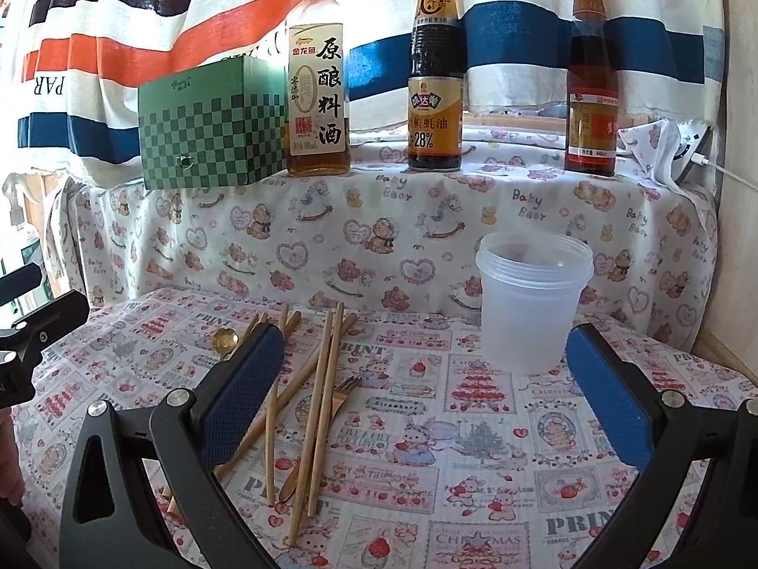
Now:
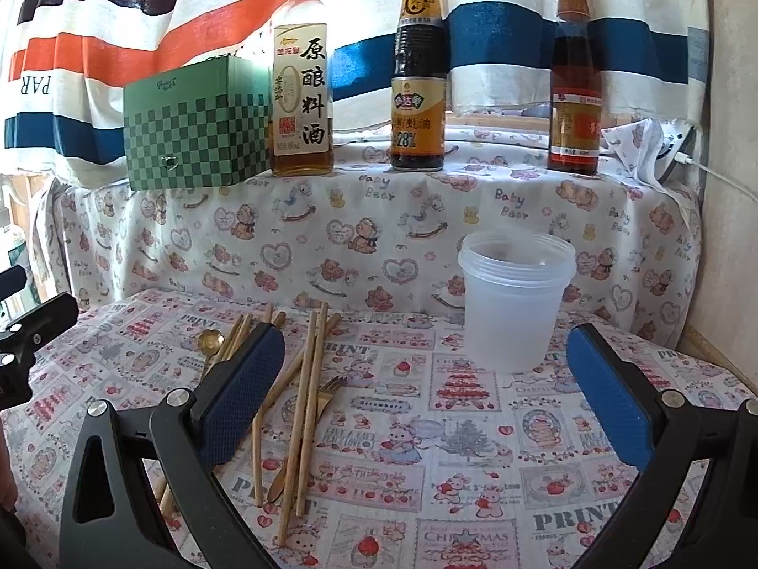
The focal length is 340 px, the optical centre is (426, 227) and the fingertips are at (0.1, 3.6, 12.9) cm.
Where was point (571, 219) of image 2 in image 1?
[589, 220]
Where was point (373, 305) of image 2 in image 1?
[389, 306]
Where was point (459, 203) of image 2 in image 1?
[477, 204]
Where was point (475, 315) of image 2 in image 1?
[491, 316]
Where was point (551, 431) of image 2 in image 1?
[566, 434]
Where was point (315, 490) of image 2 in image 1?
[328, 491]
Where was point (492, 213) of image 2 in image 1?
[510, 214]
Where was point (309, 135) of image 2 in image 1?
[326, 134]
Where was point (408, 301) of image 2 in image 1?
[424, 301]
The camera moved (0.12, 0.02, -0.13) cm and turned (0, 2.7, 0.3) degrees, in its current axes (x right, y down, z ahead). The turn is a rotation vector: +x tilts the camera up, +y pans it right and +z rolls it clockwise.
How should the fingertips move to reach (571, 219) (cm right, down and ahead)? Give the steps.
In image 1: (589, 220)
Lens distortion: small
With the camera's turn undone = (589, 220) rotated by (0, -2.7, -0.3) degrees = (570, 219)
Parallax in x = 570 - 571 = -1 px, too small to triangulate
Estimated depth ≈ 33.1 cm
Right of the camera ≈ 15.1 cm
Down from the camera ≈ -0.9 cm
Offset = (right, down, depth) - fingertips = (15.1, -0.9, 33.1) - (0.1, 3.6, 12.9) = (15.0, -4.5, 20.2) cm
Between the fingers? no
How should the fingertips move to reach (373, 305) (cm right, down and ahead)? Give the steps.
In image 1: (389, 306)
Lens distortion: small
With the camera's turn undone = (389, 306) rotated by (0, -2.7, -0.3) degrees = (373, 307)
Parallax in y = 307 - 305 = 2 px, too small to triangulate
Estimated depth ≈ 35.9 cm
Right of the camera ≈ -5.8 cm
Down from the camera ≈ 8.5 cm
Offset = (right, down, depth) - fingertips = (-5.8, 8.5, 35.9) - (0.1, 3.6, 12.9) = (-5.9, 4.9, 23.0) cm
Between the fingers? no
